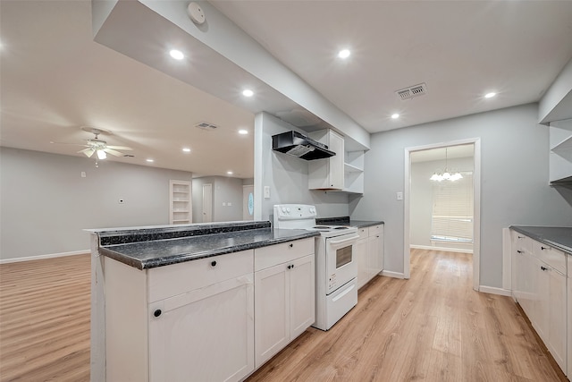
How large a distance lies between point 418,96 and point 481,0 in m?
1.31

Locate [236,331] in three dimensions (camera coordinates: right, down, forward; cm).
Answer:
(-30, 84, 141)

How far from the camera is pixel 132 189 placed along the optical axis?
682cm

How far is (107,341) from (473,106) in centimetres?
424

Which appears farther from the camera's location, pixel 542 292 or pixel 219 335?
pixel 542 292

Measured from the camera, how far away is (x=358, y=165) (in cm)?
413

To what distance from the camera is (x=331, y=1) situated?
1468mm

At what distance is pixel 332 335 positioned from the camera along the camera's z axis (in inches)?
81.7

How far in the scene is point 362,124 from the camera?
365 cm

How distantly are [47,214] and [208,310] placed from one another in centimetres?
645

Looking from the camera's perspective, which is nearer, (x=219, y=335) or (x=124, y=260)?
(x=124, y=260)

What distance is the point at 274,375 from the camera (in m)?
1.60

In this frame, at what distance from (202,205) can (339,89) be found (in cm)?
853

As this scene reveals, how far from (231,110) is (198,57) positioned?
60.5 inches

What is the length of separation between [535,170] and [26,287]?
6926 mm

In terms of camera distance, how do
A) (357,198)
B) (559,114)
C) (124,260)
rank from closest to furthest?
(124,260) → (559,114) → (357,198)

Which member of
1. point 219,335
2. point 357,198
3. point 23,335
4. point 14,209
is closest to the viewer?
point 219,335

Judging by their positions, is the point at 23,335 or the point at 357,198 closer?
the point at 23,335

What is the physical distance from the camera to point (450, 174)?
536 centimetres

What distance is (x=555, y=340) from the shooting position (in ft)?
5.31

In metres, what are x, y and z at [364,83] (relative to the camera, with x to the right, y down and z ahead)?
(0.82, -1.12, 2.46)

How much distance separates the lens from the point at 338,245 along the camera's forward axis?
2.29 metres

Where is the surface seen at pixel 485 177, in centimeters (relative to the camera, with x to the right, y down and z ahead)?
(265, -18, 312)
